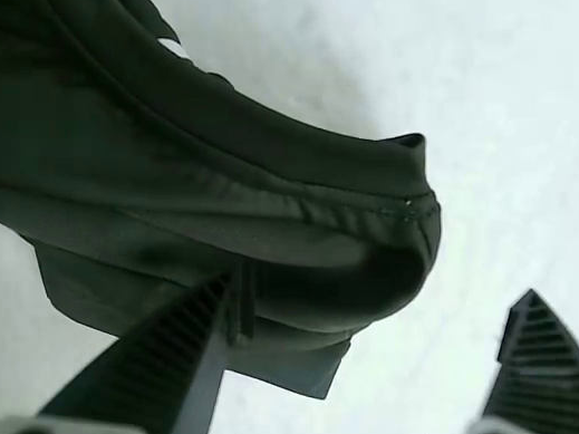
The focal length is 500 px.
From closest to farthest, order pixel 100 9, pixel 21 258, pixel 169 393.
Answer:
pixel 169 393, pixel 100 9, pixel 21 258

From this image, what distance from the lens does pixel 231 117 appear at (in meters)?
0.153

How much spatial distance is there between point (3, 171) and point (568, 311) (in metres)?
0.206

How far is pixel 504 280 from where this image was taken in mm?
190

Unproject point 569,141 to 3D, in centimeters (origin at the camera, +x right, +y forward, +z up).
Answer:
(9.7, 17.6, 2.6)

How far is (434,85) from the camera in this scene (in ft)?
0.552

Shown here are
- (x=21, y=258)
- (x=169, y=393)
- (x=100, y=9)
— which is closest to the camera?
(x=169, y=393)

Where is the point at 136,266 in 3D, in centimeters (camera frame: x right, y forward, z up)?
(-5.2, 16.9, -1.7)

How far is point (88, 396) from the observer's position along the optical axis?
0.277ft

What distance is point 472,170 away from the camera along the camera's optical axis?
0.177m

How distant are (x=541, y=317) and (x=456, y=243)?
8.0 cm

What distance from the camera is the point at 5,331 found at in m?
0.186

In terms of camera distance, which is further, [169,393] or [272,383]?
[272,383]

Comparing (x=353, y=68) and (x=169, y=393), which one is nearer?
(x=169, y=393)

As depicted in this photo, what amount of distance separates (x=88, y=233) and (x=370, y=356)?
0.113m

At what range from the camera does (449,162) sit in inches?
6.92

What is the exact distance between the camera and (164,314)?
109mm

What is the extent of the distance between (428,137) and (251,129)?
0.206ft

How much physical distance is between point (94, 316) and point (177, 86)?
0.087 metres

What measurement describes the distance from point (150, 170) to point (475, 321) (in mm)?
132

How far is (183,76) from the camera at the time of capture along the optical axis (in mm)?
150

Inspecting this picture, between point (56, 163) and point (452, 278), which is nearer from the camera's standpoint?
point (56, 163)

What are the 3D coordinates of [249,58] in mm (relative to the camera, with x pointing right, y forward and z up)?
(-13, 163, 52)
